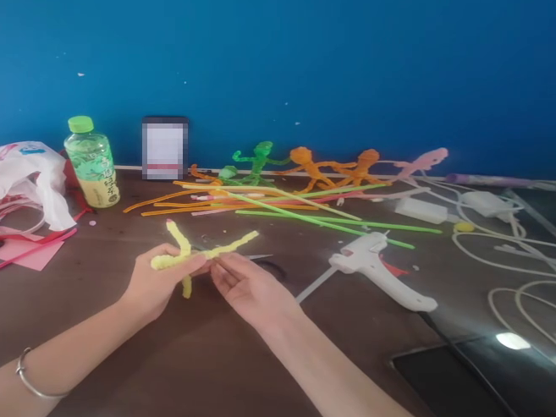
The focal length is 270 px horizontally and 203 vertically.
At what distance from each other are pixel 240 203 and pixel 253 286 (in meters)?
0.21

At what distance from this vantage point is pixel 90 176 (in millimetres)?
319

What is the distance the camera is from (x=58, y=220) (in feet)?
0.94

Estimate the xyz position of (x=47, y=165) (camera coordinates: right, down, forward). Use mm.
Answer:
(-292, -73, 275)

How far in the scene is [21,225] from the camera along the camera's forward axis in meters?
0.32

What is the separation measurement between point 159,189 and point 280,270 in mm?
266

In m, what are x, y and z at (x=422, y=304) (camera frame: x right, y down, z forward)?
(0.145, 0.141, 0.437)

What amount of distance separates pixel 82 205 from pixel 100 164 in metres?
0.14

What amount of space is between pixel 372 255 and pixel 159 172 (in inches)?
14.34

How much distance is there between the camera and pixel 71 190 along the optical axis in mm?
389

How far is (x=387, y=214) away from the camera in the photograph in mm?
577

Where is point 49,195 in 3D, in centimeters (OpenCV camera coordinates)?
(-28.6, -1.6, 27.7)

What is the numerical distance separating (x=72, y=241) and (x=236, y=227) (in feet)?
0.86

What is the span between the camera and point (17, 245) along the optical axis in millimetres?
295

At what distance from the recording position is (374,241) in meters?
0.49

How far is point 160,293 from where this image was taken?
0.28 metres

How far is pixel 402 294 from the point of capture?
0.44 m
